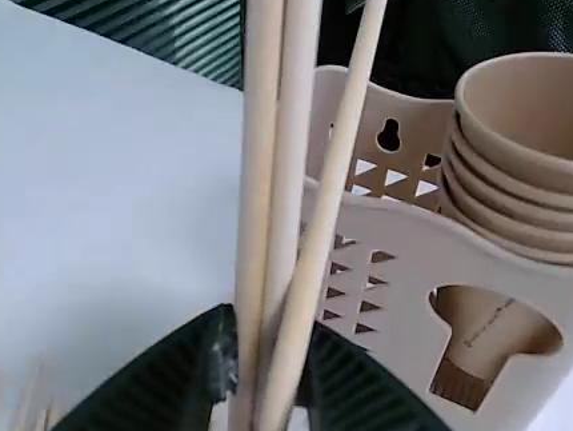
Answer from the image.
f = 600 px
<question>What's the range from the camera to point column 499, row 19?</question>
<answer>about 63.8 centimeters</answer>
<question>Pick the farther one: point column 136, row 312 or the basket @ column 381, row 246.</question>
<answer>point column 136, row 312</answer>
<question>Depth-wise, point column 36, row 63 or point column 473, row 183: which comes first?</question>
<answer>point column 473, row 183</answer>
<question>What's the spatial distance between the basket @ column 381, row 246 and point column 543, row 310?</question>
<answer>about 6.0 centimeters</answer>
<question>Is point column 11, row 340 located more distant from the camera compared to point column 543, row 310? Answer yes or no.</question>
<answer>yes</answer>
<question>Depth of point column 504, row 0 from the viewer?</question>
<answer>about 62.7 centimeters</answer>
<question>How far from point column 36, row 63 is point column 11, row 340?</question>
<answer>about 33.6 centimeters</answer>
